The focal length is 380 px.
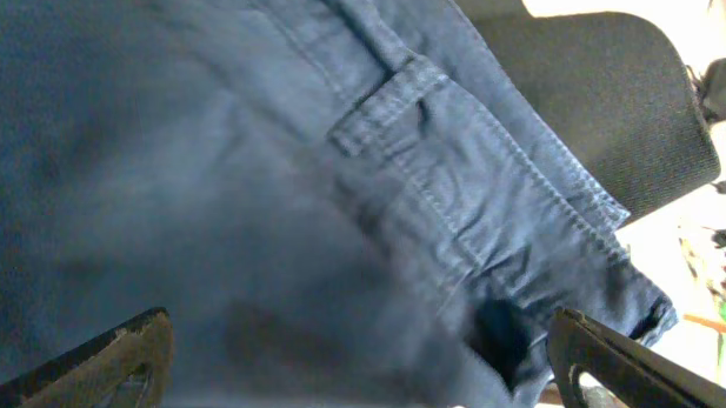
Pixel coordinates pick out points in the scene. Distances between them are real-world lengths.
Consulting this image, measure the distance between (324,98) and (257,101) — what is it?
2.4 centimetres

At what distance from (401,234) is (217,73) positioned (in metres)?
0.087

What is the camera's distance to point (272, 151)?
0.137 meters

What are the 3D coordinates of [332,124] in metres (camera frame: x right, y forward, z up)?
(-0.011, 0.138, 0.029)

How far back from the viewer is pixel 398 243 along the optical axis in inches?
5.65

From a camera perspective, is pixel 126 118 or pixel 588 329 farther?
pixel 126 118

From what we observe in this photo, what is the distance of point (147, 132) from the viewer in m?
0.124

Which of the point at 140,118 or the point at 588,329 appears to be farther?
the point at 140,118

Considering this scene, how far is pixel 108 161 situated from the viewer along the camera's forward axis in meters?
0.120

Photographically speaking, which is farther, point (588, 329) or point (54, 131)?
point (54, 131)

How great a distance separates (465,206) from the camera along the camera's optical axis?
142mm

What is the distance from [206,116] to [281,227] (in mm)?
46

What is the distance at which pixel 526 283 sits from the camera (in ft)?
0.481

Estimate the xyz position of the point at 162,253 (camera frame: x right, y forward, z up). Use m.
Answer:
(-0.067, 0.127, -0.017)

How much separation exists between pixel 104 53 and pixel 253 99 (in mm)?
50

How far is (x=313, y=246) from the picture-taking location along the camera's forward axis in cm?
13.8

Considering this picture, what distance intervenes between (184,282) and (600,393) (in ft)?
0.394

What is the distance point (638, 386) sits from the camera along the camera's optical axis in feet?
0.214

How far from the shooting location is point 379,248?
14.3cm

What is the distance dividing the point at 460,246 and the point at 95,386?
11.5 centimetres

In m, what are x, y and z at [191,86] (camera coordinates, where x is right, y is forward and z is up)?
(-0.058, 0.128, 0.040)
